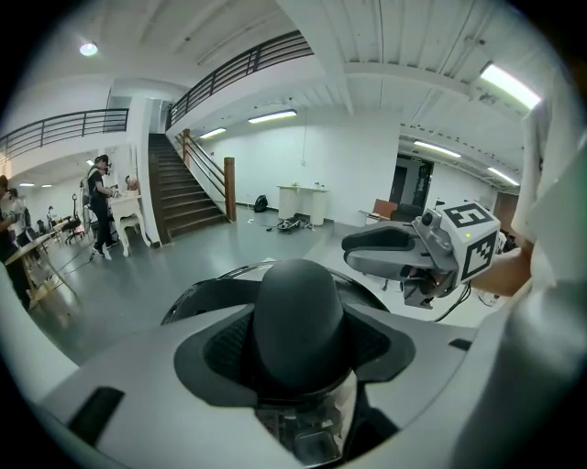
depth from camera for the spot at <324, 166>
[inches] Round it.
110 inches

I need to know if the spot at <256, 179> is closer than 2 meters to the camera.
no

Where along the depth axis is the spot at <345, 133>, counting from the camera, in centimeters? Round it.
237 centimeters

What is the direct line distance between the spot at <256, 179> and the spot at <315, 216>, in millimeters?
2098 millimeters

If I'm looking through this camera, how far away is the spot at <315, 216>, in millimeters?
2794 millimeters

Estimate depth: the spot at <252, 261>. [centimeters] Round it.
155 centimeters

